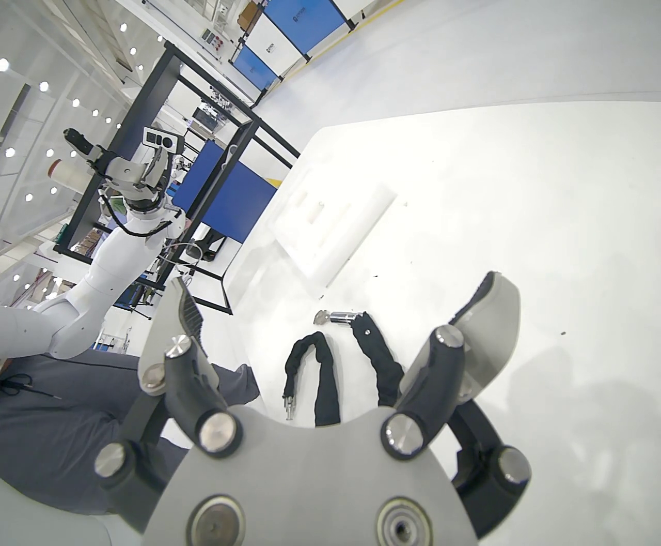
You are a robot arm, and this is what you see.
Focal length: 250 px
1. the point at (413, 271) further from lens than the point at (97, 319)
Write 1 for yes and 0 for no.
0
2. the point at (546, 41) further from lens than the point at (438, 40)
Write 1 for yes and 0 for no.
0
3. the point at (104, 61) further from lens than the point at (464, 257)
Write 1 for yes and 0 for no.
1
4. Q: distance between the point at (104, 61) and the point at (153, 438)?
6404 mm.
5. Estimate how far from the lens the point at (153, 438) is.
70 mm.
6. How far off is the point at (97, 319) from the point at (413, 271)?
649 mm.
